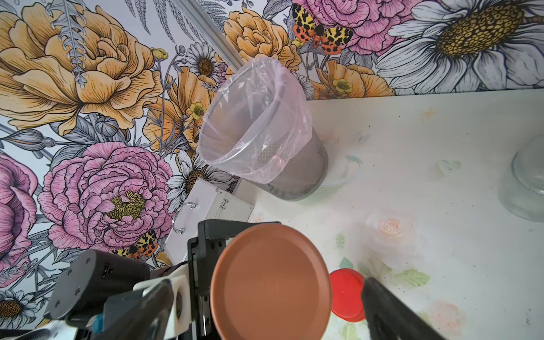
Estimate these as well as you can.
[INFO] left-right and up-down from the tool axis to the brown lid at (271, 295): right 2 mm, down 34 mm
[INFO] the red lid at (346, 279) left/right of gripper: right
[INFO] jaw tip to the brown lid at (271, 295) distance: 38 mm
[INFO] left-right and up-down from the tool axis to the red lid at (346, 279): right 126 mm, down 185 mm
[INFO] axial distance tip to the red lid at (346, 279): 145 mm
